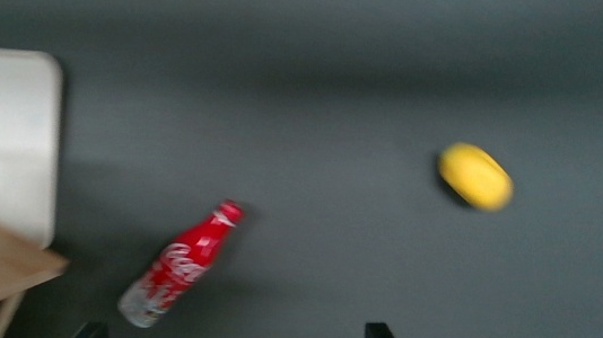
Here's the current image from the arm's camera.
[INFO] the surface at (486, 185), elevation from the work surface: 4.7 cm.
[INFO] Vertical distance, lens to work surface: 54.3 cm.
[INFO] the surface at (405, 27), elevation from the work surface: 0.0 cm.
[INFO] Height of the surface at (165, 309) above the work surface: 1.9 cm.
